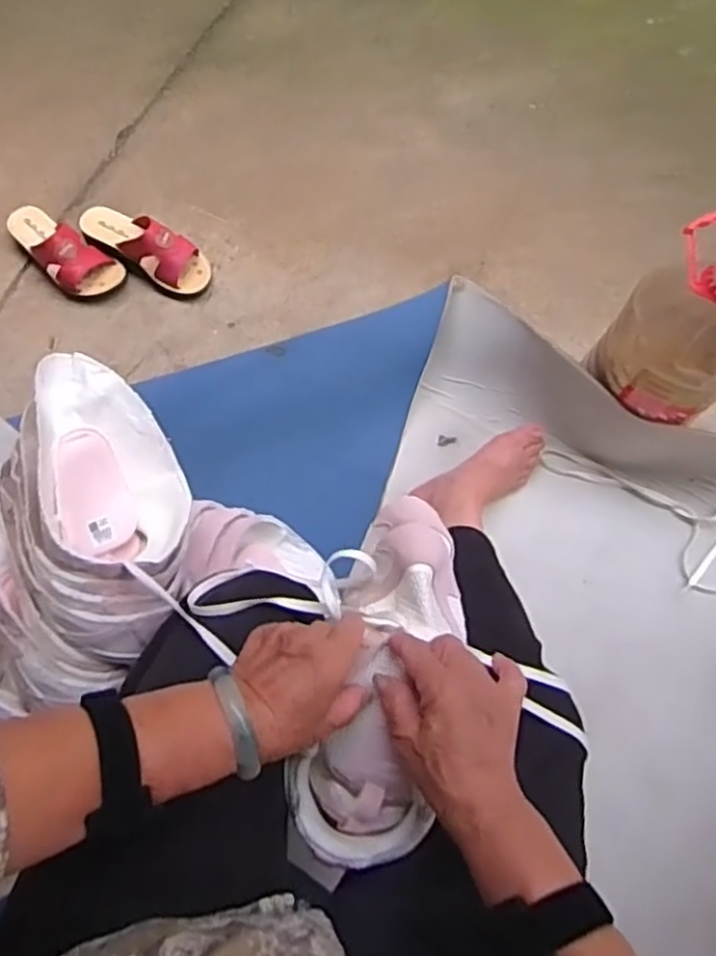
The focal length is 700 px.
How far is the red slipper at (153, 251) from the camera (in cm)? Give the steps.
Edges: (89, 208), (206, 289)
True size across the view ≈ 22.8 cm
Apparent size = √((206 - 89)² + (289 - 208)²) = 142 px
Depth = focal length · true size / apparent size = 700 · 22.8 / 142 = 112.4 cm
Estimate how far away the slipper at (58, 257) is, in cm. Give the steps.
Edges: (8, 215), (113, 291)
True size across the view ≈ 20.6 cm
Apparent size = √((113 - 8)² + (291 - 215)²) = 130 px
Depth = focal length · true size / apparent size = 700 · 20.6 / 130 = 110.9 cm
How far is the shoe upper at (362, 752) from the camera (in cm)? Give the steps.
Edges: (413, 495), (345, 870)
True size across the view ≈ 28.9 cm
Apparent size = √((413 - 345)² + (870 - 495)²) = 381 px
Depth = focal length · true size / apparent size = 700 · 28.9 / 381 = 53.1 cm
